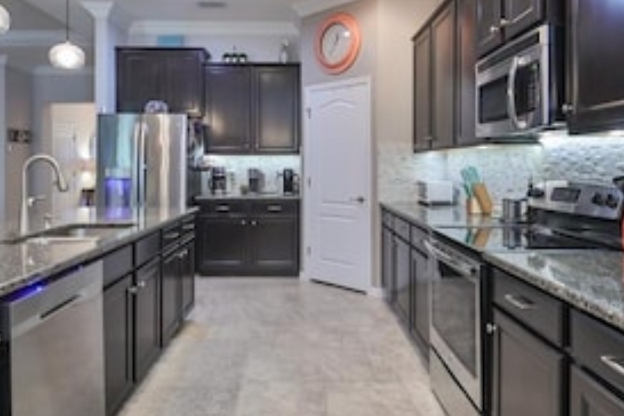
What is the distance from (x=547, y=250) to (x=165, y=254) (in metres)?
2.38

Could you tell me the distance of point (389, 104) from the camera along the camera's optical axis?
4.76 meters

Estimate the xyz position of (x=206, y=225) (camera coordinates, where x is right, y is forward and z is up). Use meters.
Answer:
(-1.12, 5.75, -0.12)

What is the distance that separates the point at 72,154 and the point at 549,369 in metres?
8.93

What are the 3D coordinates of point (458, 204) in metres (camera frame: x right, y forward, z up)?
(1.18, 3.98, 0.07)

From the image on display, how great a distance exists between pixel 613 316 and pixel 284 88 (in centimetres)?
506

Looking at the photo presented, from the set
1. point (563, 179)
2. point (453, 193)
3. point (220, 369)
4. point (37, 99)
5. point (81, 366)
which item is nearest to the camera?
point (81, 366)

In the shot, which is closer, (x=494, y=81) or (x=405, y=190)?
(x=494, y=81)

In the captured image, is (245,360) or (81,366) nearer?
(81,366)

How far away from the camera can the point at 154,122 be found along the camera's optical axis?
5.18 meters

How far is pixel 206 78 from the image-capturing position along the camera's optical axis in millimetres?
5887

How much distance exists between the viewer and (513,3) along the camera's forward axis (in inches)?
83.4

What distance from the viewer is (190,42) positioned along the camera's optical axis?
6.12 m

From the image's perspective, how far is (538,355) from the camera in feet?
5.29

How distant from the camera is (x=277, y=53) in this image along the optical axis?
6.15 m

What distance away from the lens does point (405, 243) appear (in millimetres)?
3634

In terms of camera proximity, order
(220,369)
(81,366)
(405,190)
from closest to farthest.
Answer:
(81,366) → (220,369) → (405,190)

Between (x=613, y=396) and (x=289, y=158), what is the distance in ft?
17.0

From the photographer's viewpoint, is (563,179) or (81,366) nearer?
(81,366)

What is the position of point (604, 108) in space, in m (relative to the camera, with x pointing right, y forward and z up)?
(0.98, 1.62, 0.34)

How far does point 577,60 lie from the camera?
1738mm

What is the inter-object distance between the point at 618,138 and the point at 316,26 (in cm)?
377

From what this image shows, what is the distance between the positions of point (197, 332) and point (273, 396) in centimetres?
125
